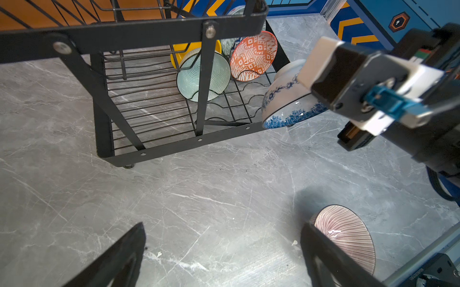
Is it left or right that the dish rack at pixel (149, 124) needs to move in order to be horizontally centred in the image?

right

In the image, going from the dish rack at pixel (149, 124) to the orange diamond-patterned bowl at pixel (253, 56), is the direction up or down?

up

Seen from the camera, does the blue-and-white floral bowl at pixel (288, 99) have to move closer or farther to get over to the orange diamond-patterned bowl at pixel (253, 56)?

farther

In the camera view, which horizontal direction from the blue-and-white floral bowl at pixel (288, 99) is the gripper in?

left

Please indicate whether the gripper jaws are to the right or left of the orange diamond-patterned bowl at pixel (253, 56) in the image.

left

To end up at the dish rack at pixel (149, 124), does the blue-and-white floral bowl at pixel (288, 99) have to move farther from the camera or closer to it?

farther

